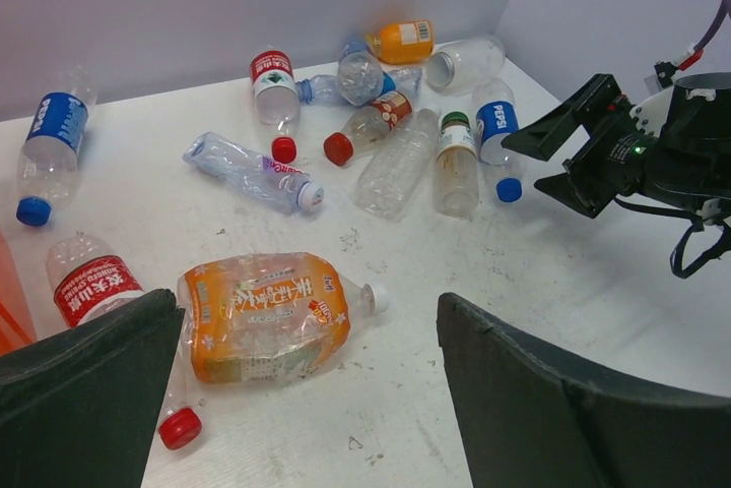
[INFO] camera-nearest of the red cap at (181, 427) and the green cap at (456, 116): red cap
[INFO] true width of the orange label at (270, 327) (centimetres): 13.5
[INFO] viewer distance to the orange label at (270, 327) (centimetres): 38.5
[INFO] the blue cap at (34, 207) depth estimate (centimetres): 46.1
